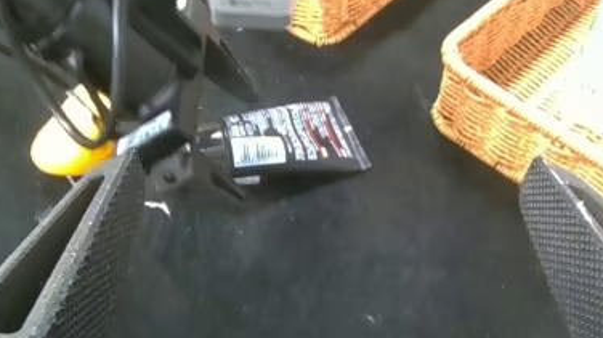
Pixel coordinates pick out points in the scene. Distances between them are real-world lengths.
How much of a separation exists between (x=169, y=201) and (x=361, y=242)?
0.481ft

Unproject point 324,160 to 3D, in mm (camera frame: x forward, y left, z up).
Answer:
(378, -17, 5)

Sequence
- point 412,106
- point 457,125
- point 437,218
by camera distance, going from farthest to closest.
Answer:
point 412,106, point 457,125, point 437,218

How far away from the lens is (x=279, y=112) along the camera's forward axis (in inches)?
15.49

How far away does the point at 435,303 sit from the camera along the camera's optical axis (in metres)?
0.325

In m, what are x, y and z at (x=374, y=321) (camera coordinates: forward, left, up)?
(0.322, -0.046, -0.095)

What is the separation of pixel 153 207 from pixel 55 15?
0.173 metres

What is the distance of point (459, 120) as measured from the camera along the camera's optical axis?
378 millimetres

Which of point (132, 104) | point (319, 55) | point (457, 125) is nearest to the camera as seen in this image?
point (132, 104)

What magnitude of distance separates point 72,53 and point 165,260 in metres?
0.160

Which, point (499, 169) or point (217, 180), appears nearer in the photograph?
point (217, 180)

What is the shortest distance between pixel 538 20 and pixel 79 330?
0.441 m

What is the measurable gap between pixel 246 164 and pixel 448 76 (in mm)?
153

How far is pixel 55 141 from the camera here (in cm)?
38.2

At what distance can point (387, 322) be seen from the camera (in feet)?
1.052

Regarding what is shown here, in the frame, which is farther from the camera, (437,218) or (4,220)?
(4,220)

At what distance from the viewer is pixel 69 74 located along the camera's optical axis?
266 millimetres

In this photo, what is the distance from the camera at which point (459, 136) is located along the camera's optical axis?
38.4 cm

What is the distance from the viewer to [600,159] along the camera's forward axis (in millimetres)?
296

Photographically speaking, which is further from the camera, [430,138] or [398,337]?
[430,138]

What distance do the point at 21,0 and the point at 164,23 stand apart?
65 millimetres

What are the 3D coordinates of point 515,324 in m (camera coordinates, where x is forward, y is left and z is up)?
(0.312, -0.130, -0.094)

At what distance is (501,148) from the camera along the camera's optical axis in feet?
1.177
